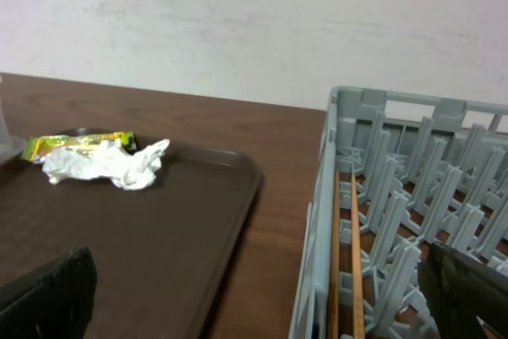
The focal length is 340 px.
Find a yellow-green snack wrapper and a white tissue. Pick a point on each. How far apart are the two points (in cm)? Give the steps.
Yellow-green snack wrapper: at (41, 144), depth: about 41.8 cm
White tissue: at (130, 169), depth: about 38.5 cm
Offset in the image plane: about 12.8 cm
Depth offset = 41.8 - 38.5 = 3.3 cm
Total distance = sqrt(offset in the image plane^2 + depth offset^2) = sqrt(12.8^2 + 3.3^2) = 13.2 cm
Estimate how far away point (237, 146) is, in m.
0.481
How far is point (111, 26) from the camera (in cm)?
60.1
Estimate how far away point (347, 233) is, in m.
0.316
